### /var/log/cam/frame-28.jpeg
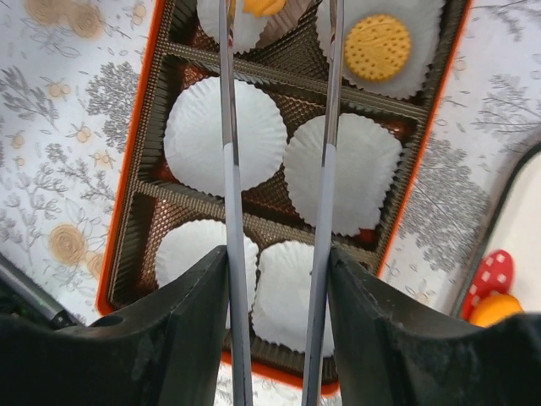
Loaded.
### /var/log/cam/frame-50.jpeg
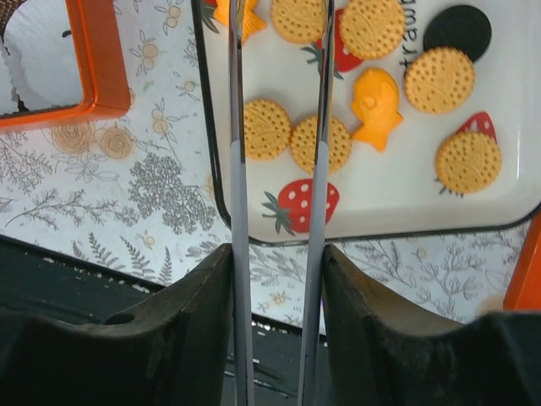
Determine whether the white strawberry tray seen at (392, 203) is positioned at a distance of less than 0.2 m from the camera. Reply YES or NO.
NO

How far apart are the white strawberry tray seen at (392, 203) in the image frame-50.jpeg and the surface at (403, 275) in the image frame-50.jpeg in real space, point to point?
0.066 m

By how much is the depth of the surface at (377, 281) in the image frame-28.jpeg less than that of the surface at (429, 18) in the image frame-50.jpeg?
0.174 m

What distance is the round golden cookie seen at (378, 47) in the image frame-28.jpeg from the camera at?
0.265 m

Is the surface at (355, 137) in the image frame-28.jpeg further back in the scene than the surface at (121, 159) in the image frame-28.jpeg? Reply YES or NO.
NO

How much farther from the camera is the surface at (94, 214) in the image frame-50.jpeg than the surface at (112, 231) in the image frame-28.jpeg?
0.056 m

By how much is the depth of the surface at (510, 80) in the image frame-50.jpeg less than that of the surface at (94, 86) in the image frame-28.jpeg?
0.052 m

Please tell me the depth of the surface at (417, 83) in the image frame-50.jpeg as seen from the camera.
0.269 m

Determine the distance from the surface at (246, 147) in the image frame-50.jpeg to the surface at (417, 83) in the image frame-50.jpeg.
0.138 m

